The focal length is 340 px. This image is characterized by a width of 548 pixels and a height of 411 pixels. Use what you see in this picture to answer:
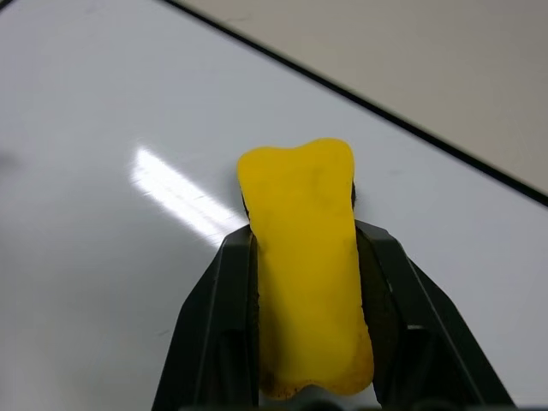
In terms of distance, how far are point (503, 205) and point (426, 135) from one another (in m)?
0.035

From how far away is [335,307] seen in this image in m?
0.083

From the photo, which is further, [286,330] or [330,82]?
[330,82]

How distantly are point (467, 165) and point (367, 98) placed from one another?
4.4cm

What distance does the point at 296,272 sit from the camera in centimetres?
8.7

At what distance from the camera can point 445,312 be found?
2.57 inches

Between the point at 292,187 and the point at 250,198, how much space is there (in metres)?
0.012

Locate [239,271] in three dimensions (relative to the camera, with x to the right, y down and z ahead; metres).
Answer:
(-0.006, 0.014, 0.072)

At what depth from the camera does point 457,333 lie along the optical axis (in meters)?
0.062

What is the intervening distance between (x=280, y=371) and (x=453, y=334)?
0.131 feet

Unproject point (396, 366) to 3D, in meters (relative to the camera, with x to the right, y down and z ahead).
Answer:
(0.025, 0.032, 0.066)

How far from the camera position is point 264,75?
5.35 inches

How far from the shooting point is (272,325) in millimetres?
84

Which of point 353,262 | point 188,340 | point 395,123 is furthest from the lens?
point 395,123

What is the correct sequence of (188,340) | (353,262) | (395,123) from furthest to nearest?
(395,123) → (353,262) → (188,340)

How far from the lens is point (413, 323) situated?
0.062 metres

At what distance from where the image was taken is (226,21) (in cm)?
14.8

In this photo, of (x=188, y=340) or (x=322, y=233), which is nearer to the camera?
(x=188, y=340)

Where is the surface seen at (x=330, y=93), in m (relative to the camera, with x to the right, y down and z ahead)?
(0.024, -0.044, 0.132)

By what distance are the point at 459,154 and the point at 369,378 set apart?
8.5 cm

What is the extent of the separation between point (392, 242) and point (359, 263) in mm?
11

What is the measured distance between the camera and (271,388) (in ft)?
0.265
